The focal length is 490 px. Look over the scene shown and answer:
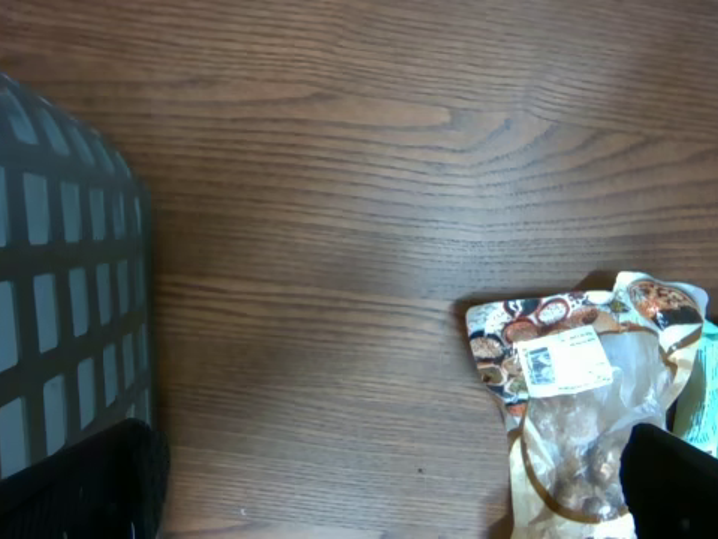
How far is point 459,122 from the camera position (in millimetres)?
308

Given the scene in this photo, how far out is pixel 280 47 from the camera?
1.007 ft

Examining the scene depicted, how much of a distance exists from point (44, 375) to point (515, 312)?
0.758 feet

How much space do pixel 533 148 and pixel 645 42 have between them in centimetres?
10.1

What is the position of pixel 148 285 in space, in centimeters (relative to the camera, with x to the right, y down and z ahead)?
(-12.9, 1.0, 30.9)

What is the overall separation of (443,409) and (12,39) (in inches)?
14.03

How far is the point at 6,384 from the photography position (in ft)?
0.52

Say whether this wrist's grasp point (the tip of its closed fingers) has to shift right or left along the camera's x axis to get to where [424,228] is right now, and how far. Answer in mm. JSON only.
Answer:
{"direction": "right", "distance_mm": 37}

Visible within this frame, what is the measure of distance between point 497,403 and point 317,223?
0.556 feet

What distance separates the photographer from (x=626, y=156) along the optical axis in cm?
30.8

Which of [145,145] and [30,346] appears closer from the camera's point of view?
[30,346]

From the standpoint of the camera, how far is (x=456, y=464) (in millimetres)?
327

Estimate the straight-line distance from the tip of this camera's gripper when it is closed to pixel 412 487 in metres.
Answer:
0.26

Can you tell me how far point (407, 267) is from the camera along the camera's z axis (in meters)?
0.32

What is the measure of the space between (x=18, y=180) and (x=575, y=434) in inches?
12.39

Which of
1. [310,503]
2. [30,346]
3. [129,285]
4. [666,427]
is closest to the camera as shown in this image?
[30,346]

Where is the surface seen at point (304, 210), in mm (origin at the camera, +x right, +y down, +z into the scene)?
(-34, -38, 315)

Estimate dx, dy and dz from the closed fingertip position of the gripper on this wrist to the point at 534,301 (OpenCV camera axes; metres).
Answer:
(0.100, -0.015, 0.192)

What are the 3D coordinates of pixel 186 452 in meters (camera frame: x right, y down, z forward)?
(-0.114, 0.122, 0.330)

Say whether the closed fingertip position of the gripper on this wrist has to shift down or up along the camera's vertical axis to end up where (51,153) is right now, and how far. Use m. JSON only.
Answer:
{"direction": "up", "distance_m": 0.079}

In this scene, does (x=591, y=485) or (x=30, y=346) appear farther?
(x=591, y=485)

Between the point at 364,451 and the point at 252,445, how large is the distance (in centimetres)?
7.5

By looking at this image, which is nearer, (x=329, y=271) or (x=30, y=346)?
(x=30, y=346)

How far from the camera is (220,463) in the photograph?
33.0 cm

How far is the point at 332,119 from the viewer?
310 millimetres

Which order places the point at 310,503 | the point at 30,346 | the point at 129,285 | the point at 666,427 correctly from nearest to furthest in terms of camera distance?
the point at 30,346 → the point at 129,285 → the point at 666,427 → the point at 310,503

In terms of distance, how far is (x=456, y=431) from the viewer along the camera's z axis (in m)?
0.33
